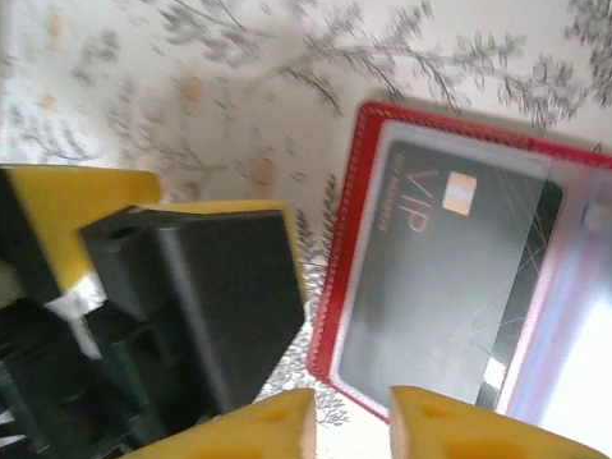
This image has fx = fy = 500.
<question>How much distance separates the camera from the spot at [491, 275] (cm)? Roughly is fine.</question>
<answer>14</answer>
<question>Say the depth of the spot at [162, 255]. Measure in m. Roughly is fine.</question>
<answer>0.12</answer>
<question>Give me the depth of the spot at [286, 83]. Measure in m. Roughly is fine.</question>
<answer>0.19</answer>
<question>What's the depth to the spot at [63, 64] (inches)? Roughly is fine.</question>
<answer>12</answer>
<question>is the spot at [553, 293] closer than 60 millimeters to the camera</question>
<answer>no</answer>
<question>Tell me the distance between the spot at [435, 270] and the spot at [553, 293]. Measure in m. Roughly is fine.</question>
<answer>0.03</answer>
